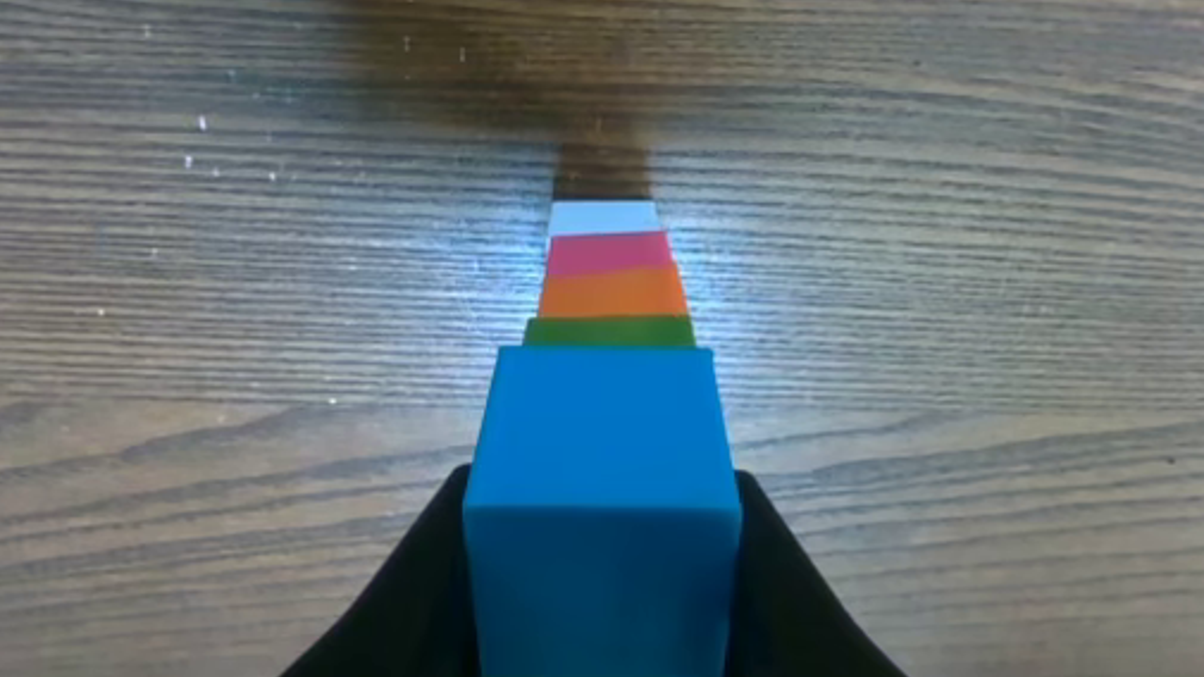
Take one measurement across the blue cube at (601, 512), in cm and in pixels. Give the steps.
Real span ≈ 2.8 cm
Endpoints: (465, 511), (739, 515)
Span in pixels = √((739 - 465)² + (515 - 511)²) = 274 px
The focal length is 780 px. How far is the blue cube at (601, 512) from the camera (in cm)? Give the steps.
Depth = focal length · real span / span in pixels = 780 · 2.8 / 274 = 8.0 cm
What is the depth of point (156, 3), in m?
0.18
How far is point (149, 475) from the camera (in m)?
0.23
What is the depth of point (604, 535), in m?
0.08
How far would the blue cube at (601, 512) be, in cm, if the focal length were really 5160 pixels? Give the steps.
Depth = focal length · real span / span in pixels = 5160 · 2.8 / 274 = 52.7 cm
